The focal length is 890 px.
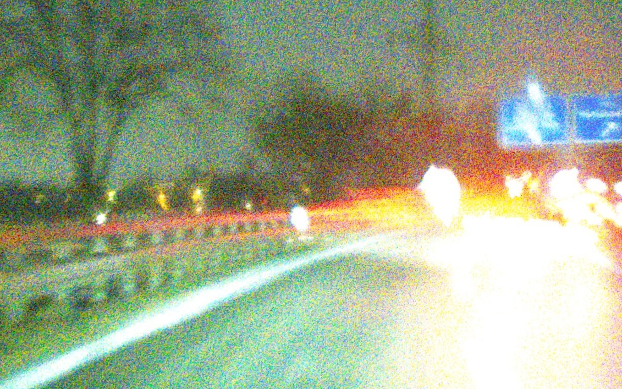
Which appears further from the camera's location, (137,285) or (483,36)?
(483,36)

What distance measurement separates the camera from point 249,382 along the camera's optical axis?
7547 mm

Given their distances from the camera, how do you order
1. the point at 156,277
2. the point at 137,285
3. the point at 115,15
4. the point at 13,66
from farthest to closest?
the point at 115,15, the point at 13,66, the point at 156,277, the point at 137,285

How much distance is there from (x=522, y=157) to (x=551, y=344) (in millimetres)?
51867

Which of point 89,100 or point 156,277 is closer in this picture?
point 156,277

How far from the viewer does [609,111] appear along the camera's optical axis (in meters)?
58.0

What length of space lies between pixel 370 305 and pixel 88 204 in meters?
13.9

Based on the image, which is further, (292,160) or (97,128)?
(292,160)

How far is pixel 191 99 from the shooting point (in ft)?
85.1

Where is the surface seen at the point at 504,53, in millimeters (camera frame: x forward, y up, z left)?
(59521, 9151, -13151)

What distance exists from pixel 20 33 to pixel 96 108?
3537 millimetres

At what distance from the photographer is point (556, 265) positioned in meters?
14.4

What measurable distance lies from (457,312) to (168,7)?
1422cm

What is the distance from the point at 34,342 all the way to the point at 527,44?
177 ft

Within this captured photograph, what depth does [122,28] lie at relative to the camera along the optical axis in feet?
80.2

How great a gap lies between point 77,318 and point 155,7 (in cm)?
1466

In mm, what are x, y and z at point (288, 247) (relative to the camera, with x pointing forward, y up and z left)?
(26344, -1477, 655)

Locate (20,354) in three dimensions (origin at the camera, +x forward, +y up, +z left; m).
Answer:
(8.44, -1.39, 2.65)

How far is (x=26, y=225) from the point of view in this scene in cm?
1011

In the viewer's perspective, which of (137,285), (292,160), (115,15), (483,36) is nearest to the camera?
(137,285)

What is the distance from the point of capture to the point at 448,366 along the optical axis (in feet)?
26.9

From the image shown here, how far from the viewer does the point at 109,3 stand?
76.7ft

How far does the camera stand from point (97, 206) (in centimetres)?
2499
